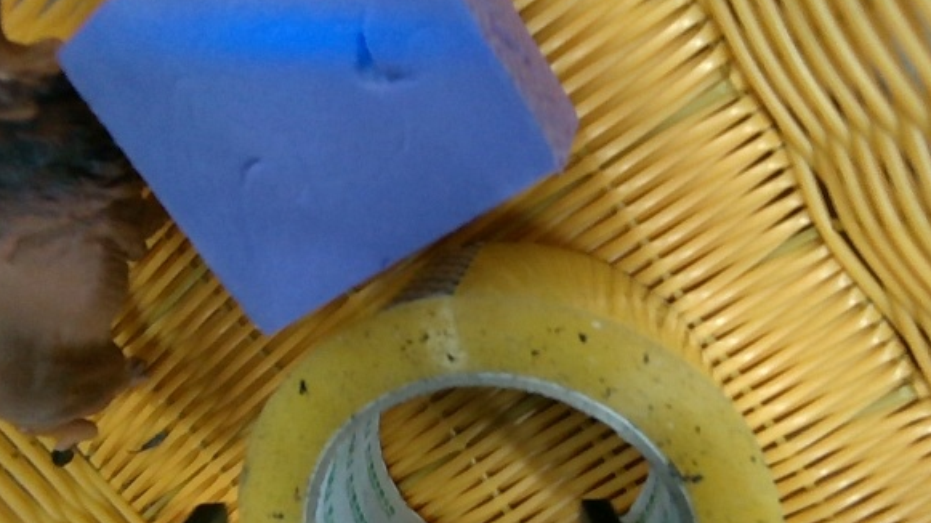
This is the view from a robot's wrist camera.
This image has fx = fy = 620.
Pulling a string tight with the purple cube seen at x=316, y=92 as the anchor and the tape seen at x=484, y=356 as the far end, which way does it stretch in the image, right or left?
[A] left
[B] right
B
Suppose the purple cube seen at x=316, y=92 moved straight down the image without any sideways drift. Would it end up in the right half of the frame?
[A] no
[B] yes
A
